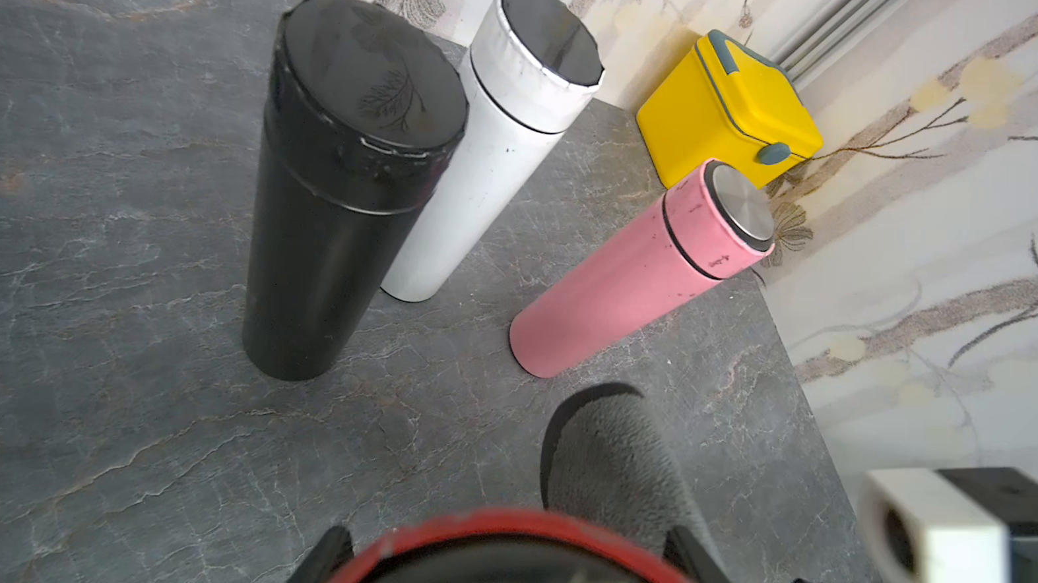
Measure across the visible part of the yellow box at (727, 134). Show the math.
Real size ≈ 22.8 cm
Endpoints: (681, 60), (760, 186)
Size in the image = √((760 - 681)² + (186 - 60)²) = 149 px
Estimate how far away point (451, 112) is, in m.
0.151
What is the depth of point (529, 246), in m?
0.468
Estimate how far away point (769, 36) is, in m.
0.702
